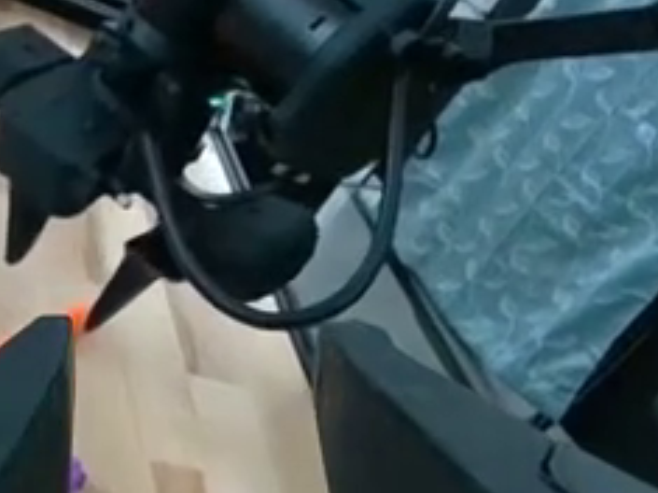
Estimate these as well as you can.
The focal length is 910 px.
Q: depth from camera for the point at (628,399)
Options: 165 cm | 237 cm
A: 237 cm
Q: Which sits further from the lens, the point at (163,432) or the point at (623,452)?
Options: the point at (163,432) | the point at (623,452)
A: the point at (623,452)
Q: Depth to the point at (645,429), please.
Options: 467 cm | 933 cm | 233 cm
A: 233 cm
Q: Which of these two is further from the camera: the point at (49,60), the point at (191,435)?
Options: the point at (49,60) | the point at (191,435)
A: the point at (191,435)
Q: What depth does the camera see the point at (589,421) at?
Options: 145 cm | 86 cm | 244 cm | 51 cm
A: 244 cm
